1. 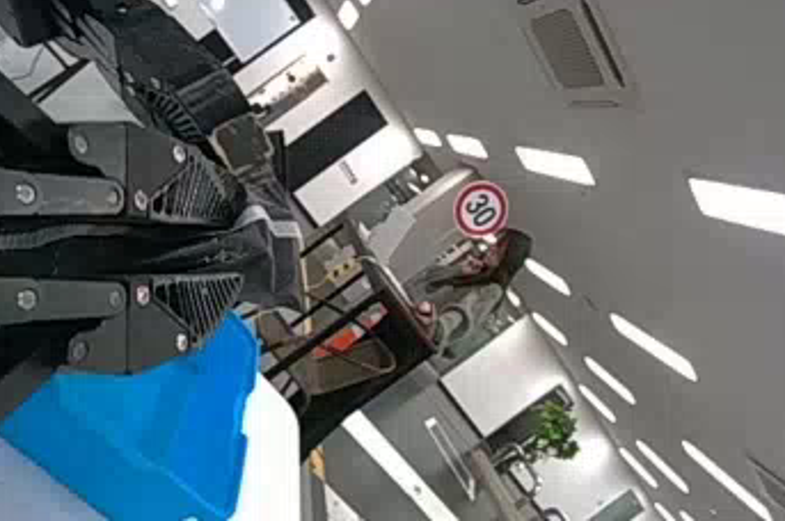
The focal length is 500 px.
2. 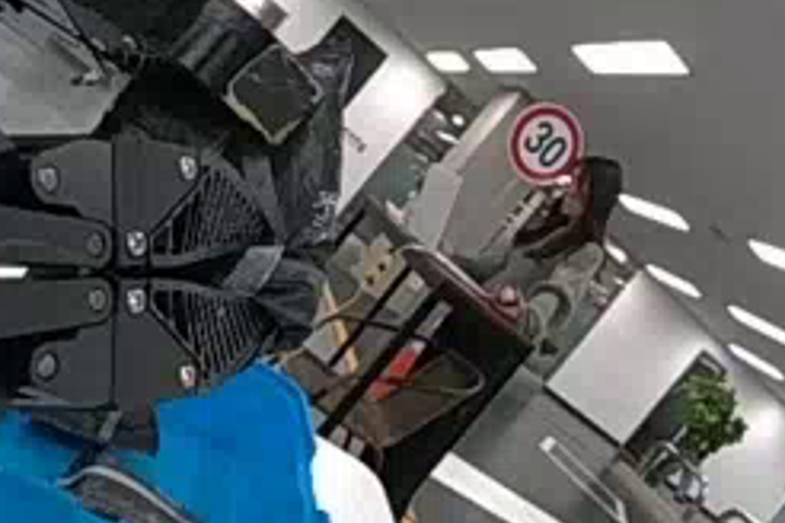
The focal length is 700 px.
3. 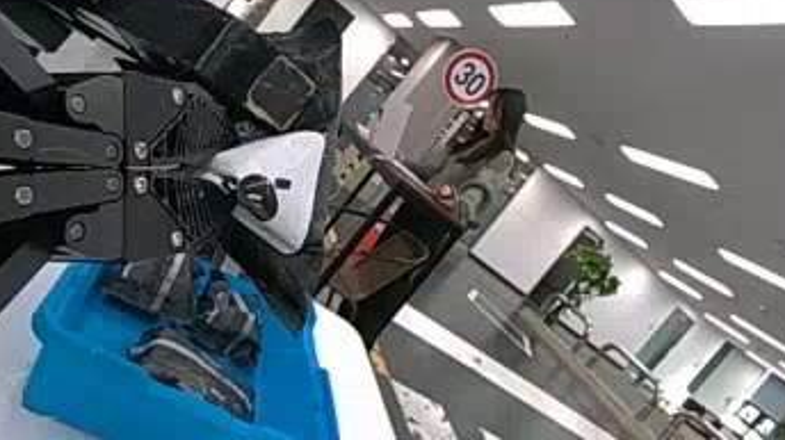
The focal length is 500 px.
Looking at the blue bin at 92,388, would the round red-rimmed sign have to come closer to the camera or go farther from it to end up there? closer
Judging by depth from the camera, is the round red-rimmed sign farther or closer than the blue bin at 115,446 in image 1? farther
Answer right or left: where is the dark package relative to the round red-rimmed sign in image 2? left
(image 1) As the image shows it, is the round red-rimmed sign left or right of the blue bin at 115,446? right
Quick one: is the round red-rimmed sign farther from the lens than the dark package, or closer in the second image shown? farther
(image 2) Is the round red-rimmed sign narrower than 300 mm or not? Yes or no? no
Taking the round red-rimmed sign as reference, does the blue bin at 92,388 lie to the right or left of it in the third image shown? left
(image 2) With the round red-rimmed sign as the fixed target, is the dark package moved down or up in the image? up
